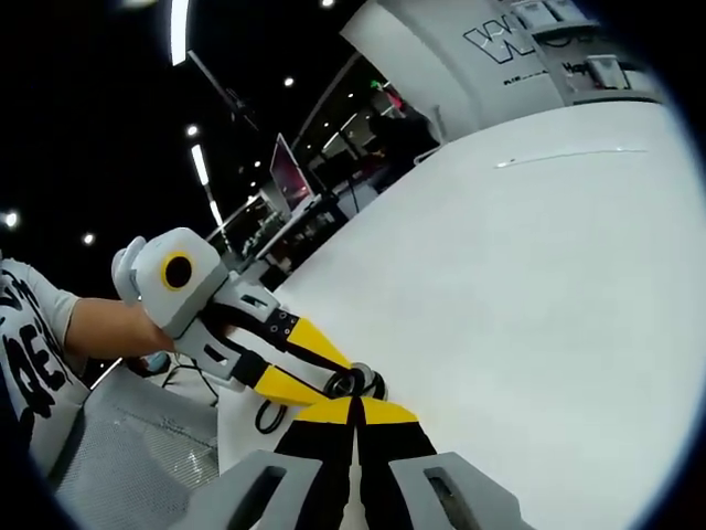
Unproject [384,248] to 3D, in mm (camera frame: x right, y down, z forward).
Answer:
(43, -50, 341)

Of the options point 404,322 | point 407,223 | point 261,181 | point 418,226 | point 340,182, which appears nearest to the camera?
point 404,322

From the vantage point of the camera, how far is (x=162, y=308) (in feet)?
0.383

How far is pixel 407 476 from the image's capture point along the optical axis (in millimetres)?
45

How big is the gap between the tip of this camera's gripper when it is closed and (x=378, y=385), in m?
0.011

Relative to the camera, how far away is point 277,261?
3567mm

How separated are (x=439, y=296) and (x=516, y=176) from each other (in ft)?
0.772

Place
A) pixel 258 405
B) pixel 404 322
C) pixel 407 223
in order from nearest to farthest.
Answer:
pixel 404 322
pixel 258 405
pixel 407 223

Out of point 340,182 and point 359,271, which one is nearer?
point 359,271

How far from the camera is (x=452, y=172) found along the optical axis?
445 mm

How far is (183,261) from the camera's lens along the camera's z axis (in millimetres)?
130

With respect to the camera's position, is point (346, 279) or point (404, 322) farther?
point (346, 279)

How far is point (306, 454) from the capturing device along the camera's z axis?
0.183 ft

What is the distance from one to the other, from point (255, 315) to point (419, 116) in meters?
2.346

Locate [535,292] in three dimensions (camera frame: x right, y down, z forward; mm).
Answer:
(116, 6, 117)

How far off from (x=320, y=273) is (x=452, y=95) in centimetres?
210.0

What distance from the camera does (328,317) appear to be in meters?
0.279

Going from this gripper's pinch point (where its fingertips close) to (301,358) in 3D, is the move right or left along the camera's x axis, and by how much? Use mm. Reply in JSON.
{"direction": "left", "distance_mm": 42}

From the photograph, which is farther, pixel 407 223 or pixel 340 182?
pixel 340 182

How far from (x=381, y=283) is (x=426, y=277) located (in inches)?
2.44

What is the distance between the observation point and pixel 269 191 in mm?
4307

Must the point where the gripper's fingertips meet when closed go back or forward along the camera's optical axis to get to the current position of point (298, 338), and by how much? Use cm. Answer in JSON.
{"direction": "forward", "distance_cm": 2.4}

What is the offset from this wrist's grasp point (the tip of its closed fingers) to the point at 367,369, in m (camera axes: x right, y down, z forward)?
(0.004, -0.009, 0.011)

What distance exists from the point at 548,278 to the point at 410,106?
2373mm

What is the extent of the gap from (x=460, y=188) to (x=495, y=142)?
304mm

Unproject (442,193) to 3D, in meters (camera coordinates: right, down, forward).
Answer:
(0.156, -0.158, 0.373)

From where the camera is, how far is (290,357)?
0.258 metres
